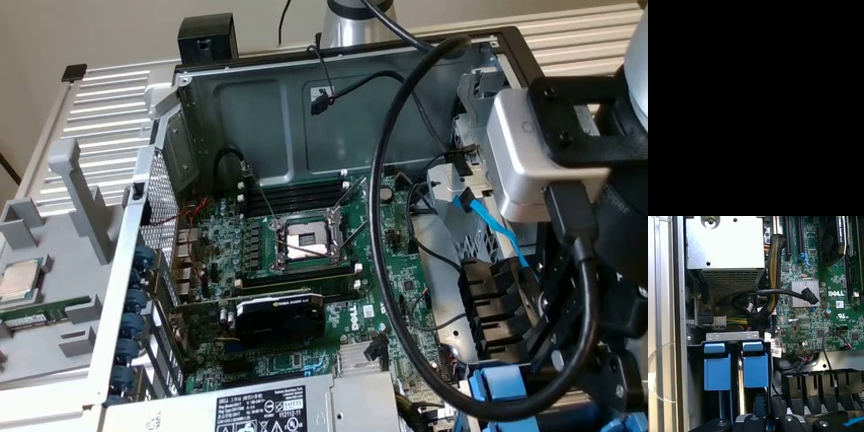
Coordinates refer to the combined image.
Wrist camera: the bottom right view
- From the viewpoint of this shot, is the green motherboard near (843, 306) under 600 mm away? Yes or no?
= Yes.
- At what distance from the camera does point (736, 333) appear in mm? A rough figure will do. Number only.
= 169
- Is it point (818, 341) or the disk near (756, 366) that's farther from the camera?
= point (818, 341)
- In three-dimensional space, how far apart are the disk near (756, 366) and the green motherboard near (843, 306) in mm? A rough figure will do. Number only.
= 226
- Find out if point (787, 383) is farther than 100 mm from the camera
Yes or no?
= Yes.
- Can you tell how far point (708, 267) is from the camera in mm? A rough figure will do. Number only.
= 160
